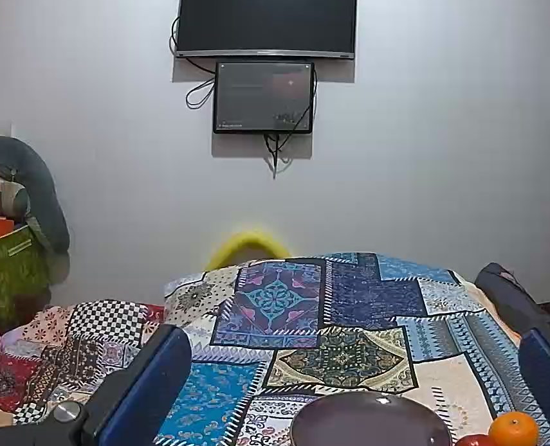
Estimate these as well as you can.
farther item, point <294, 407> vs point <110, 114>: point <110, 114>
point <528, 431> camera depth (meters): 0.34
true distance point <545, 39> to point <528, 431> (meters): 1.97
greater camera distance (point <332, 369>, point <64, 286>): point <64, 286>
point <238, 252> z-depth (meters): 1.67
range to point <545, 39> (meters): 1.50
